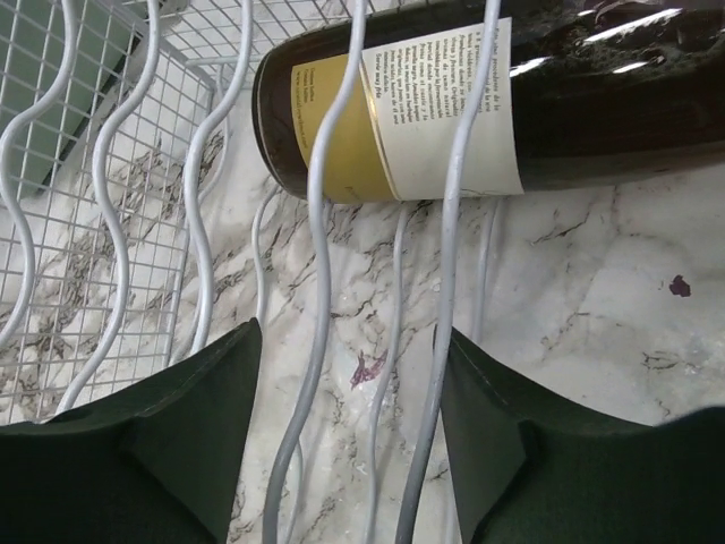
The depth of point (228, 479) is 114 millimeters.
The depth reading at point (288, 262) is 255 millimeters.
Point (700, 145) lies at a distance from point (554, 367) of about 107 millimeters.
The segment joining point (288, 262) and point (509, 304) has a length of 123 millimeters.
